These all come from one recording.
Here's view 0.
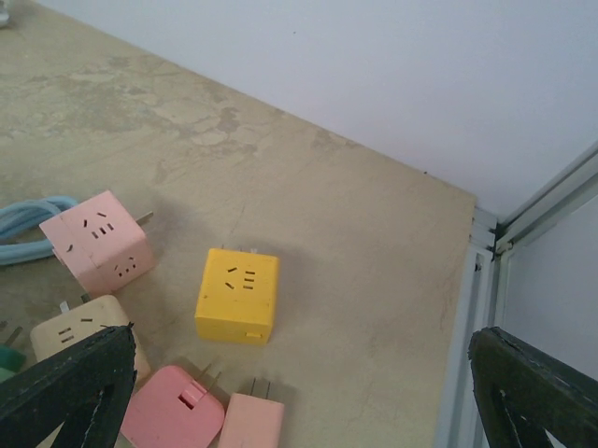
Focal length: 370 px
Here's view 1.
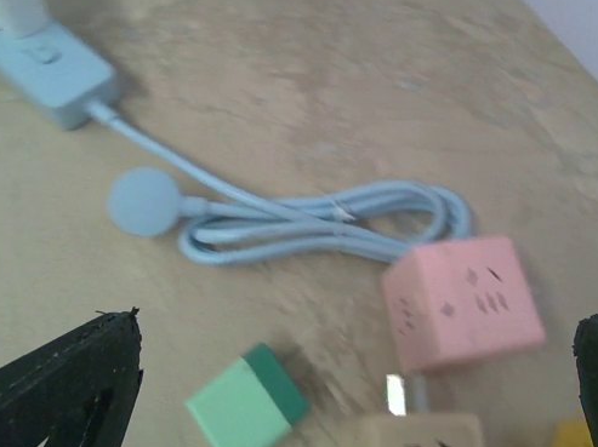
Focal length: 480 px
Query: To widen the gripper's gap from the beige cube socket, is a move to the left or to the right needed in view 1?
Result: Left
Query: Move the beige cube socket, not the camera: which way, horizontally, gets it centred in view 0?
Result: Right
